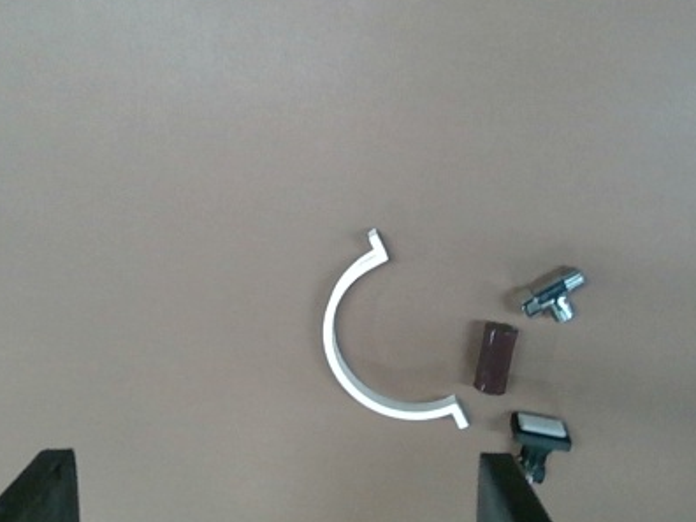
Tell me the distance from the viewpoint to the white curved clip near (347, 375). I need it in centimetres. 64.0 centimetres
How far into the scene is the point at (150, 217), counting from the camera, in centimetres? 63.7 centimetres
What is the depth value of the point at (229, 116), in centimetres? 61.3 centimetres
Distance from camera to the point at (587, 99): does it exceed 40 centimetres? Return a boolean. true
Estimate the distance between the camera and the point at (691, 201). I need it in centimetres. 60.1 centimetres
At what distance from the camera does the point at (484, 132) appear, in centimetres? 60.1 centimetres
